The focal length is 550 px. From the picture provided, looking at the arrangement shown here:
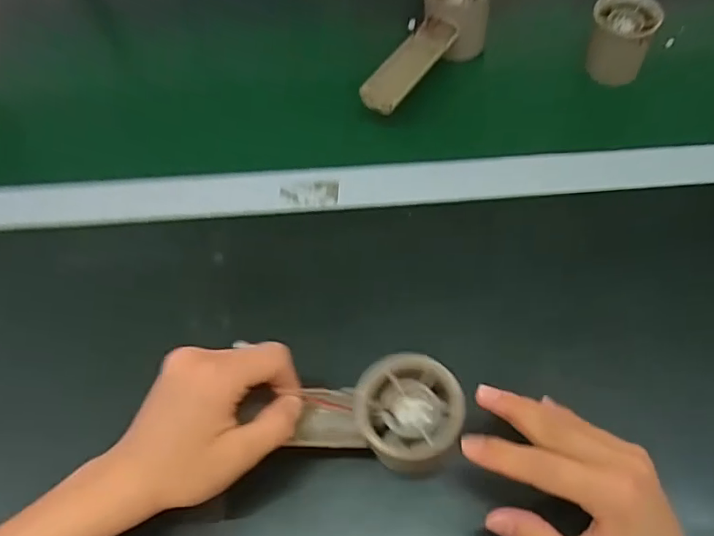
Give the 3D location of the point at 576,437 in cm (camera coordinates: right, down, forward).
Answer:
(11.3, 8.7, 26.0)

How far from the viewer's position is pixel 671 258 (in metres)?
0.382

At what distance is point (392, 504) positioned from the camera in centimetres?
31.0

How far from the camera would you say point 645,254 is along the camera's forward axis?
39.0cm

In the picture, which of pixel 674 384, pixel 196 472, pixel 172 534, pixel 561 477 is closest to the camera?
pixel 561 477

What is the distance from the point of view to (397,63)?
49.0 cm

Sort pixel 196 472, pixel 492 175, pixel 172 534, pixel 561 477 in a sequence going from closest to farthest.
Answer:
1. pixel 561 477
2. pixel 196 472
3. pixel 172 534
4. pixel 492 175

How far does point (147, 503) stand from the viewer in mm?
279

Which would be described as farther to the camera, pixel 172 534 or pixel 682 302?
pixel 682 302

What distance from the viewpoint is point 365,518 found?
0.309 metres

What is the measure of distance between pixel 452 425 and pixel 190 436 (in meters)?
0.133

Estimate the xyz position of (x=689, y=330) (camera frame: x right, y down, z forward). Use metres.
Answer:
(0.245, 0.045, 0.368)

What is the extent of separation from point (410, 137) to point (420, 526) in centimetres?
54.0

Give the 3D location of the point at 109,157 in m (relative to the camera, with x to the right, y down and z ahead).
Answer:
(-0.269, -0.117, 0.703)

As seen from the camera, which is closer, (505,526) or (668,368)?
(505,526)

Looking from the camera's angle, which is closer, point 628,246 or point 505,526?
point 505,526

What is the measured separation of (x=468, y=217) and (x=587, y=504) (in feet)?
0.797

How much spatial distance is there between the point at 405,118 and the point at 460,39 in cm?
23.2

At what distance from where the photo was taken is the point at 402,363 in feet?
1.008

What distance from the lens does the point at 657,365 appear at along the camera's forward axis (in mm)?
376

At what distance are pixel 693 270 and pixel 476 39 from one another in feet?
0.928

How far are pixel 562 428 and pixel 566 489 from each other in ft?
0.110

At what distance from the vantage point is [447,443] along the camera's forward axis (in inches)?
11.11
